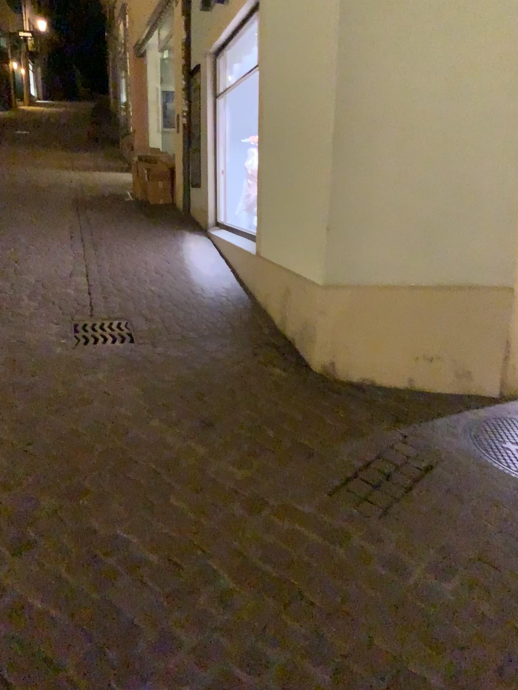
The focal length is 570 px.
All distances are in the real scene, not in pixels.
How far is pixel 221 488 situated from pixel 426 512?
2.53 ft

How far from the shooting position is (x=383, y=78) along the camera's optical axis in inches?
111

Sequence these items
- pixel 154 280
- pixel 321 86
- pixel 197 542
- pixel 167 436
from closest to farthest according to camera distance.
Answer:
pixel 197 542 → pixel 167 436 → pixel 321 86 → pixel 154 280

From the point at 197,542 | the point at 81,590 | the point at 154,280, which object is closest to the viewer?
the point at 81,590

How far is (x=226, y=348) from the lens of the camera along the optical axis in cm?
348

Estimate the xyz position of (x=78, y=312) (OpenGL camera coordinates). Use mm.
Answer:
(-1251, 173, -3988)

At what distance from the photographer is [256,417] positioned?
2.70 meters

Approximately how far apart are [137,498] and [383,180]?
6.45ft

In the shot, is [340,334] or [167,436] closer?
[167,436]

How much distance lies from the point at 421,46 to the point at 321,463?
2.06 meters

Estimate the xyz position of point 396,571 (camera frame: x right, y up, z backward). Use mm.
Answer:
(440, -743, -1817)

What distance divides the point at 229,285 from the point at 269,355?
149cm

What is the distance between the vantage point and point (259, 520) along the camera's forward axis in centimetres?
201

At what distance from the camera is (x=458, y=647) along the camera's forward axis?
1568 mm

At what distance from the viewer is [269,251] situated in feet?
13.5

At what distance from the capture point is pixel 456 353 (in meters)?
3.18

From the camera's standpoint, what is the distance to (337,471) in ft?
7.68

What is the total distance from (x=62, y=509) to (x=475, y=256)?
2.37m

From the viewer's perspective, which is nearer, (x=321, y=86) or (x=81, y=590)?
(x=81, y=590)

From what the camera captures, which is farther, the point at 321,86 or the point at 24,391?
the point at 321,86

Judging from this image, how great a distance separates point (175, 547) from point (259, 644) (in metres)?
0.43

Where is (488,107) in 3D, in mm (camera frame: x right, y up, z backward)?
(1156, 1153, -2875)

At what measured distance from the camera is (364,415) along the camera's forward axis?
2.84 metres
